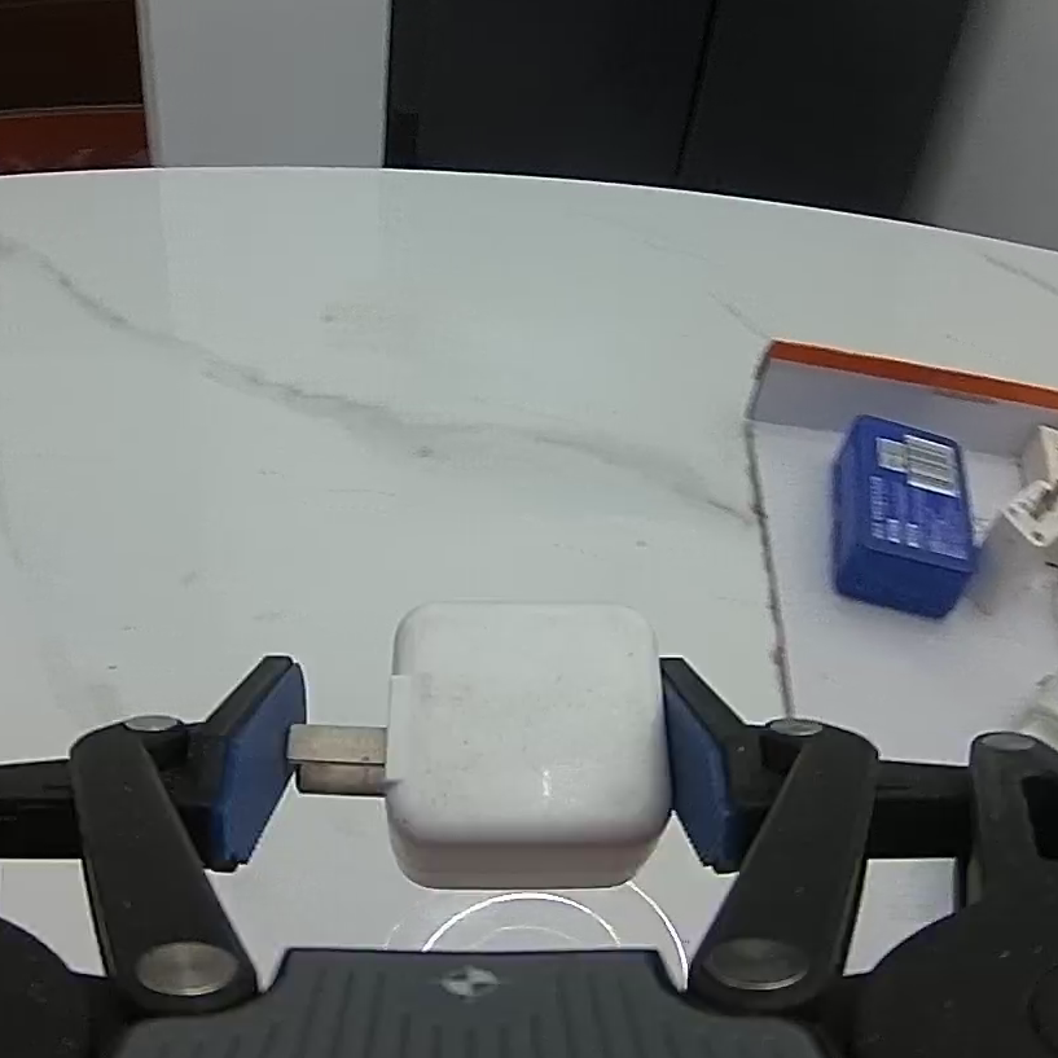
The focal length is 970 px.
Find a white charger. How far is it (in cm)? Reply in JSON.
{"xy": [527, 747], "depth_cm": 12.7}
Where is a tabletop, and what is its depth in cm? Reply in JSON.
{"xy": [93, 417], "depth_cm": 43.6}
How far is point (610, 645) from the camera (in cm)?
13.7
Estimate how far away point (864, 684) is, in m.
0.36
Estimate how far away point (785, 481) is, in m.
0.44
